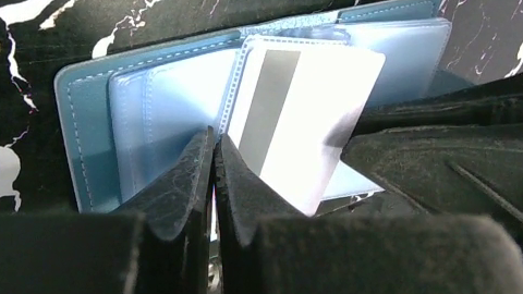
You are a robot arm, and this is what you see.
(1) How far should I advance the hand so its fingertips are level with the white credit card, in centimeters?
Solution: About 1.3 centimeters
(2) The white credit card sideways from the fingers: how far, in centimeters?
Solution: Right: 3.2 centimeters
